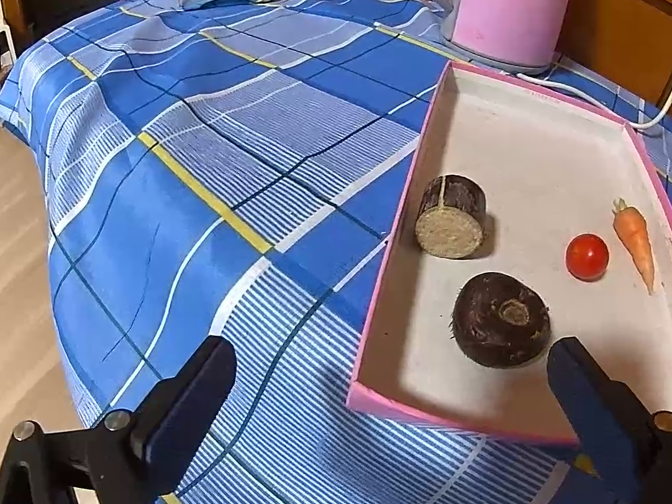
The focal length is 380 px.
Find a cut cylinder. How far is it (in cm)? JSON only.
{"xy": [450, 218], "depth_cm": 18.2}
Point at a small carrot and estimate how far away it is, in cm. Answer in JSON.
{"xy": [630, 224], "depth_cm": 22.4}
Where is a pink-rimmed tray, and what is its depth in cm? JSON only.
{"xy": [550, 160], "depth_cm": 28.7}
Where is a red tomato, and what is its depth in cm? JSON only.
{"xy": [585, 252], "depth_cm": 19.2}
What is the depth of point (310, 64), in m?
0.36
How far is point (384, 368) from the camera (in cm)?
15.5
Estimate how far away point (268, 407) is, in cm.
16.6
